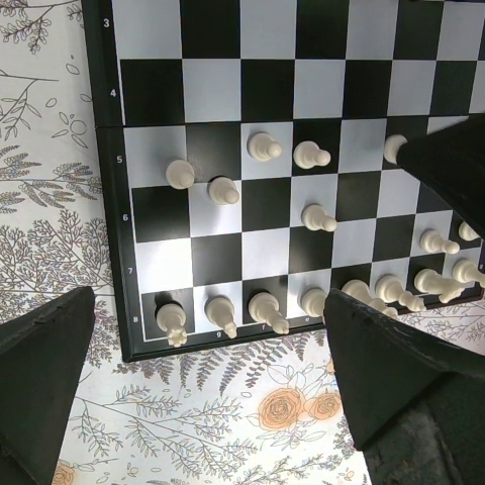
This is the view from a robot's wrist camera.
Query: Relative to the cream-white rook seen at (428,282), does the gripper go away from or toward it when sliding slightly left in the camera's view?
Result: away from
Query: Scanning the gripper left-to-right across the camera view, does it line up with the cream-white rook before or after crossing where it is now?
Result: after
